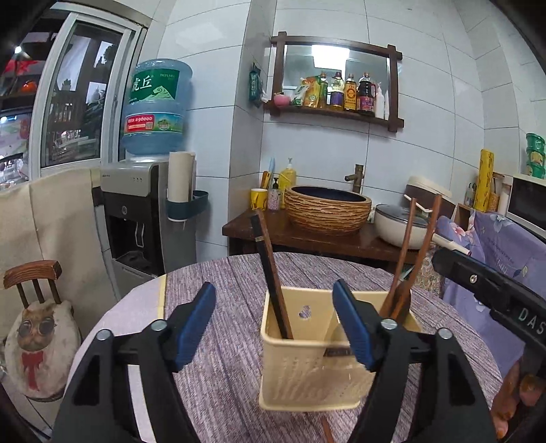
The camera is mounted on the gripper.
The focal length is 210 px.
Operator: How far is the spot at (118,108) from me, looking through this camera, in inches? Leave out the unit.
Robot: 24.4
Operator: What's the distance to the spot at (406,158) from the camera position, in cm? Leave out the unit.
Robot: 95.2
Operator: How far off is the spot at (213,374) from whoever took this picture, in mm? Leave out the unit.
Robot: 227
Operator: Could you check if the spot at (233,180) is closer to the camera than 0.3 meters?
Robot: no
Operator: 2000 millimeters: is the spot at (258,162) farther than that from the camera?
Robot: no
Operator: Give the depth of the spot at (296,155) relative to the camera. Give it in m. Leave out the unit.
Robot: 1.091
